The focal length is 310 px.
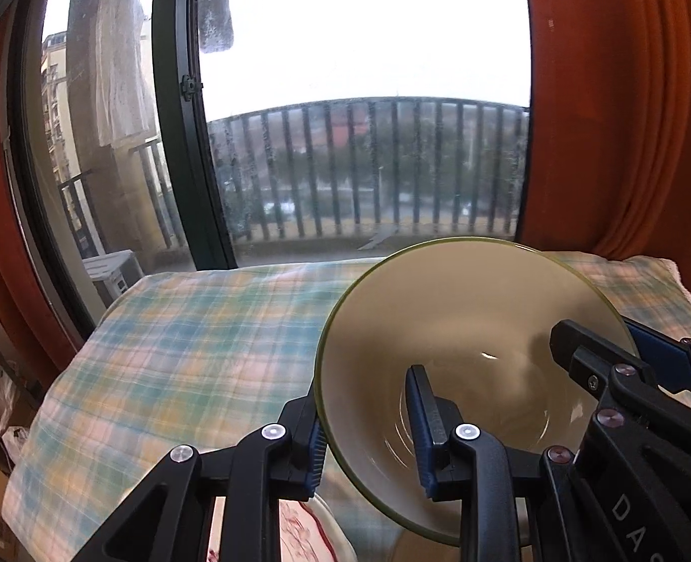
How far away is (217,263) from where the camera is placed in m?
0.684

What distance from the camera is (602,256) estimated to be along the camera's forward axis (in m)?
0.436

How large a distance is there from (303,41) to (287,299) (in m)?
0.478

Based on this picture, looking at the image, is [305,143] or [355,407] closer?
[355,407]

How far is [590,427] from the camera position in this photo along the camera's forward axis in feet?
0.165

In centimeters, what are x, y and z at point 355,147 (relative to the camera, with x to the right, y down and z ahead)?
(1.7, -26.5, 57.7)

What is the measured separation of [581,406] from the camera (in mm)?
99

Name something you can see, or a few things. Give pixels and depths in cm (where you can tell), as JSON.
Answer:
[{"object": "orange curtain", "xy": [618, 117]}, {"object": "plaid-covered table", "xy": [175, 344], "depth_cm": 36.8}, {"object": "red-patterned plate", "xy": [311, 545], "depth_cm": 14.4}, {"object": "bowl", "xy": [471, 338], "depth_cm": 13.8}]

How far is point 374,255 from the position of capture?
0.713 m

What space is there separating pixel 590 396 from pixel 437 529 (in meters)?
0.092

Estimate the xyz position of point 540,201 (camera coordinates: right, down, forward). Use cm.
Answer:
(35.3, -15.0, 47.1)

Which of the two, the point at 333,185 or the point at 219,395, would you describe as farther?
the point at 333,185

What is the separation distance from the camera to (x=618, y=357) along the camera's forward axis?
0.248ft

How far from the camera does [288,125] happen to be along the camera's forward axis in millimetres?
560

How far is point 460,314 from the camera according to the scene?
139 millimetres

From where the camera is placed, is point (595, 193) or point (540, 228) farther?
point (540, 228)

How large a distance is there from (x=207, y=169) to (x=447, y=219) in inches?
20.95

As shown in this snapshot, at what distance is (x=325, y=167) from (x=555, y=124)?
44.8 cm
